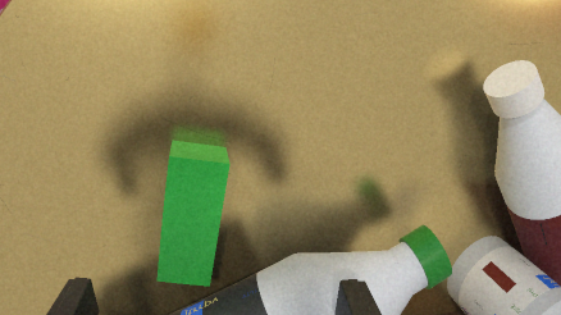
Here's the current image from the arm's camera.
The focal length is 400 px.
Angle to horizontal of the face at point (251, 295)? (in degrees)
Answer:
86
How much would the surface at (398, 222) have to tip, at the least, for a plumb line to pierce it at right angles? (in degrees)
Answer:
0
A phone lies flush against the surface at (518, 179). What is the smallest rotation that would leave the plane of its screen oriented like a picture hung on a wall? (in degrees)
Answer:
16
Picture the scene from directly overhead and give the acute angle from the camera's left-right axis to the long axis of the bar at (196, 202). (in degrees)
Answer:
79
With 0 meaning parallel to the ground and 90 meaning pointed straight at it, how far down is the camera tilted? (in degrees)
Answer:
68
